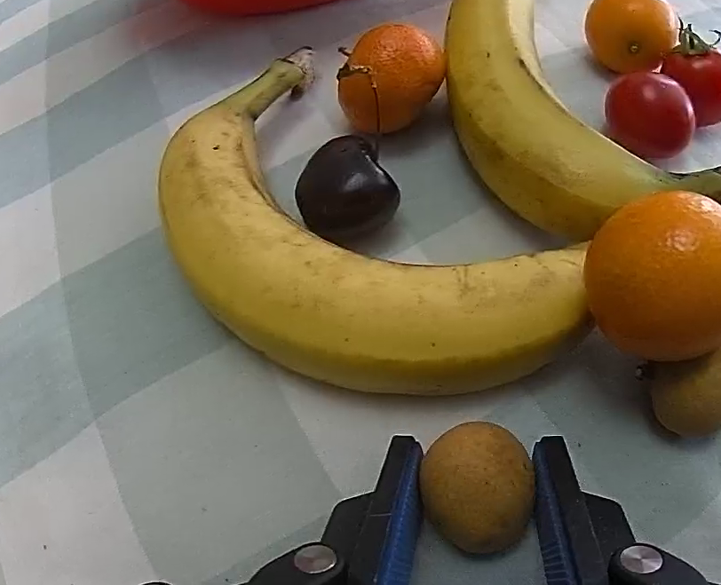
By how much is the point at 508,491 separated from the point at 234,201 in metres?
0.102

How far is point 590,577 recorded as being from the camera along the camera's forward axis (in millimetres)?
67

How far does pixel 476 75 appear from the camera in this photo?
6.24 inches

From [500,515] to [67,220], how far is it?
18.1 centimetres

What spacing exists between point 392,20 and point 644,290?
0.591 feet

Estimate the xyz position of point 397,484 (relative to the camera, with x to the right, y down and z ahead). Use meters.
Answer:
(0.006, 0.036, 0.100)

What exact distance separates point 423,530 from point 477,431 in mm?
29

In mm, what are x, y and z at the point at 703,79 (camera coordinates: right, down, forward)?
(121, -81, 161)

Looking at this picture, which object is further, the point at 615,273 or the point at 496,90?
the point at 496,90

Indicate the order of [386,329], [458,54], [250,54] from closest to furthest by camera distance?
1. [386,329]
2. [458,54]
3. [250,54]

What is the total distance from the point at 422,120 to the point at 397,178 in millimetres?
28

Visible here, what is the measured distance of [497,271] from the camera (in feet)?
0.416

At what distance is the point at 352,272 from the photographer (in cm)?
13.2

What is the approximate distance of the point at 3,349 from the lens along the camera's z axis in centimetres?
16.4

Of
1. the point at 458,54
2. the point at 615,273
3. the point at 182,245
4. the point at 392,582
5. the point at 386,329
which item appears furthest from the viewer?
the point at 458,54

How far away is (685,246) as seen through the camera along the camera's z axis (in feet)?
0.314

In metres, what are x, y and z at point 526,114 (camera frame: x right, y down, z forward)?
(0.045, -0.051, 0.145)

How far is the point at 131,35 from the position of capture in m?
0.250

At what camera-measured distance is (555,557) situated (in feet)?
0.265

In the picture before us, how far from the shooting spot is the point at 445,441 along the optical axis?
4.51 inches

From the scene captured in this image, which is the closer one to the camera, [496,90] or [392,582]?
[392,582]

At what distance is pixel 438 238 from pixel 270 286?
5.6 centimetres
